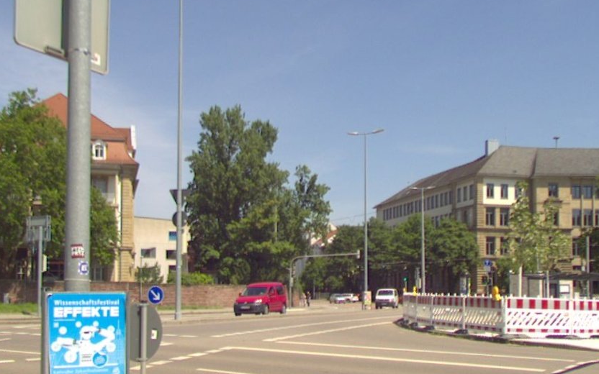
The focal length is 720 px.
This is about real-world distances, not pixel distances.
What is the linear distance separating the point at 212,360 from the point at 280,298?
26627 mm

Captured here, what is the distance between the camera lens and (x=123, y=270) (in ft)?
256

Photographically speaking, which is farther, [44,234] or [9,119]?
[9,119]

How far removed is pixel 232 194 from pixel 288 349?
63.8 meters

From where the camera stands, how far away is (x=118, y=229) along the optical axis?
78576 millimetres

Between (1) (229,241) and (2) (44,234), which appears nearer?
(2) (44,234)

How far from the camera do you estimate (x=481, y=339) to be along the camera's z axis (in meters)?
19.5

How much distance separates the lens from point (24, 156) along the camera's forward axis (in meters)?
61.5

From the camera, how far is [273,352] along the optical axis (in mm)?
14614

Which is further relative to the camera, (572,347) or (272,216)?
(272,216)

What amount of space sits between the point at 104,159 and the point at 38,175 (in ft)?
47.2

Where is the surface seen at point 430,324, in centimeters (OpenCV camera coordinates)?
(417, 429, 2299)

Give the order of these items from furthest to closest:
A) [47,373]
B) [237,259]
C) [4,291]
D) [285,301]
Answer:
[237,259], [4,291], [285,301], [47,373]

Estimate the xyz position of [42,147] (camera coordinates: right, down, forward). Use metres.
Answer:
(-22.79, -3.33, 62.94)

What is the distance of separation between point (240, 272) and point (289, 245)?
6999 mm

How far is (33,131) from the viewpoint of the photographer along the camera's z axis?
6198 cm

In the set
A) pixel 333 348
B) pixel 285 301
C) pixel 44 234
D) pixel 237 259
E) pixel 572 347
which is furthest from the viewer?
pixel 237 259

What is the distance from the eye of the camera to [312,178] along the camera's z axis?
263 ft

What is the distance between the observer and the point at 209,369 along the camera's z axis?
465 inches

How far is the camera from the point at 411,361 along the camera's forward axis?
42.9ft

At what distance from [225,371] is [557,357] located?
707 centimetres

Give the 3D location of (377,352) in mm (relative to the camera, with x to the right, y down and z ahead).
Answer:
(1592, 3320, 14616)

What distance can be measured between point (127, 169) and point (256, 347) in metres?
66.2
